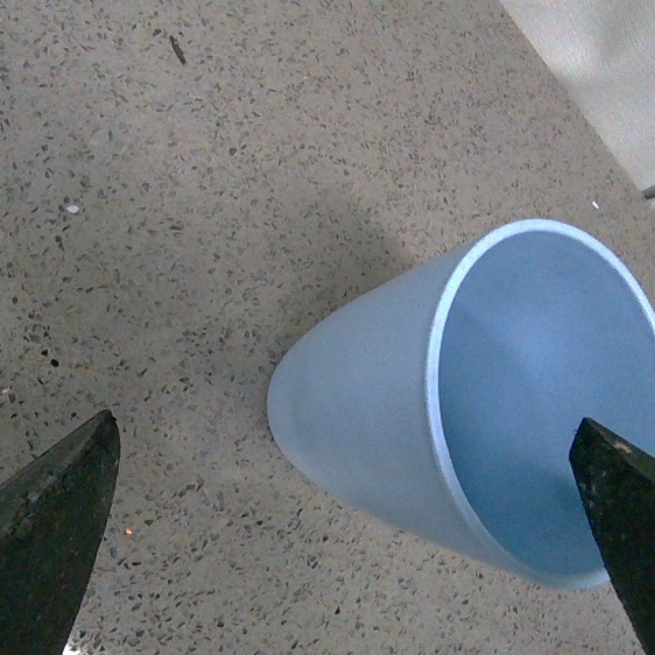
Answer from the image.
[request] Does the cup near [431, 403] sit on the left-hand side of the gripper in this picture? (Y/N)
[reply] N.
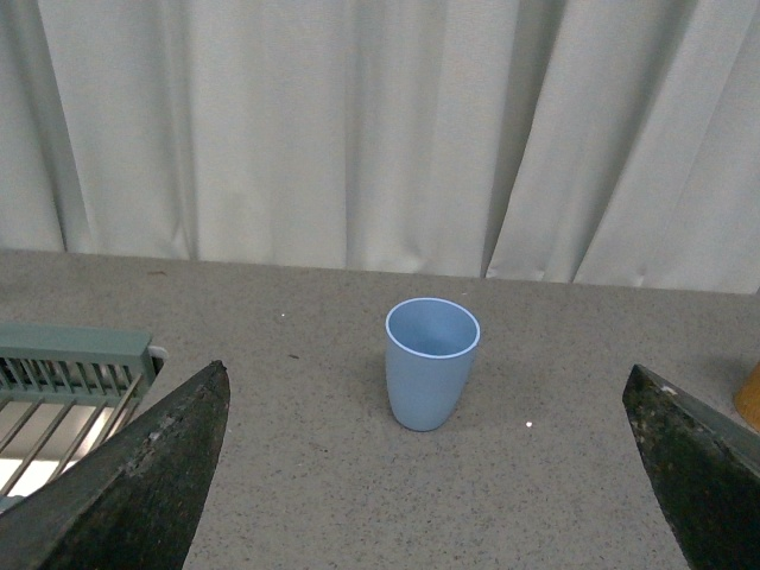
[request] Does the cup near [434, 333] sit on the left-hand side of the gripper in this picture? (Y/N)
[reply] N.
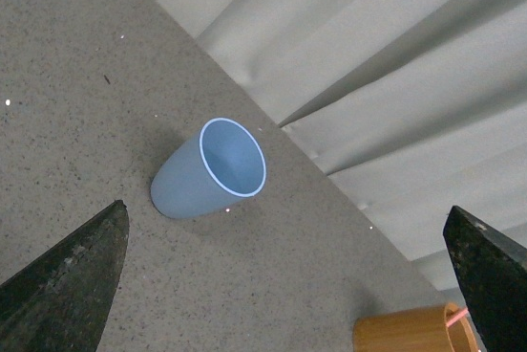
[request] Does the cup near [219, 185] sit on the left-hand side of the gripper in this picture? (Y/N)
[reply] Y.
